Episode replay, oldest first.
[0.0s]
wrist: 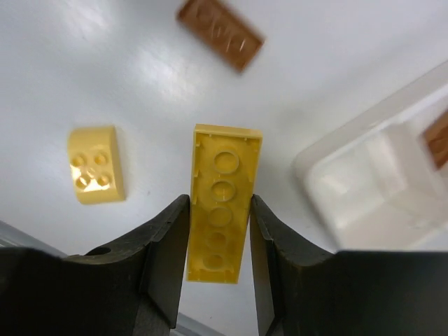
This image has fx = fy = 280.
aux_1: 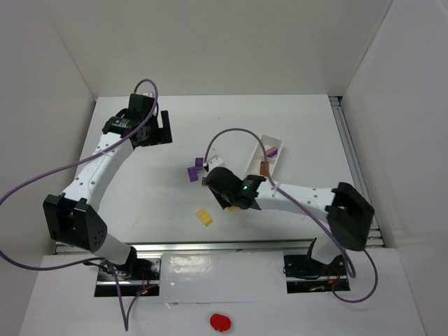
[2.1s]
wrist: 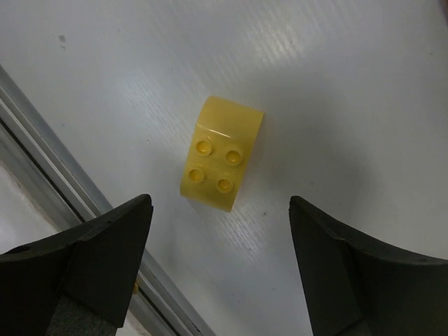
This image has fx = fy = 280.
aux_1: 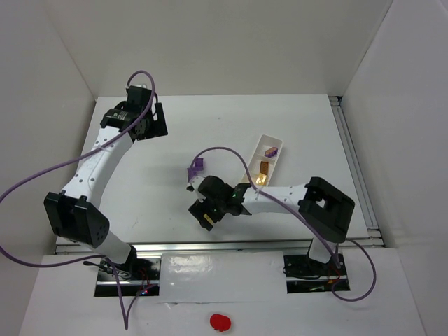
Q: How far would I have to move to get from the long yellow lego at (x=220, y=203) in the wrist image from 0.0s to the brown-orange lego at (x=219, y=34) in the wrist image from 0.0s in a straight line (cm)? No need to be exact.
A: approximately 14 cm
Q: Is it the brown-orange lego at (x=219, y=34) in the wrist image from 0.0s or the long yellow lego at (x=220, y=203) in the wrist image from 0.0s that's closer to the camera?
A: the long yellow lego
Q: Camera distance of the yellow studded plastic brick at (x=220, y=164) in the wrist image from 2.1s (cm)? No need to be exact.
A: approximately 14 cm
